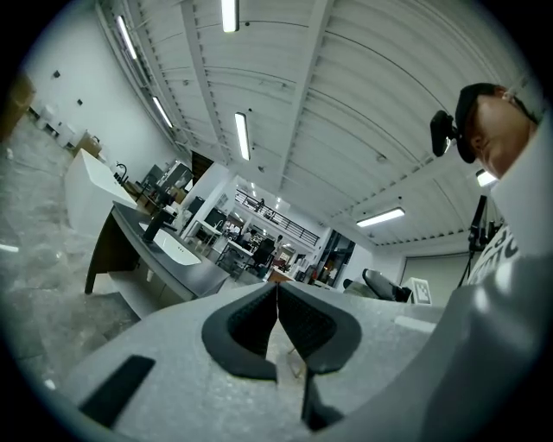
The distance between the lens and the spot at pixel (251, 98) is 1.70m.
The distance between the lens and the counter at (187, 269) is 0.55m.
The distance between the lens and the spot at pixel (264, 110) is 1.84m.
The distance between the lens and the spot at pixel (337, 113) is 1.35m.
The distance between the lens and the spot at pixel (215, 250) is 3.41m.
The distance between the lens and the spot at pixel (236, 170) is 3.95m.
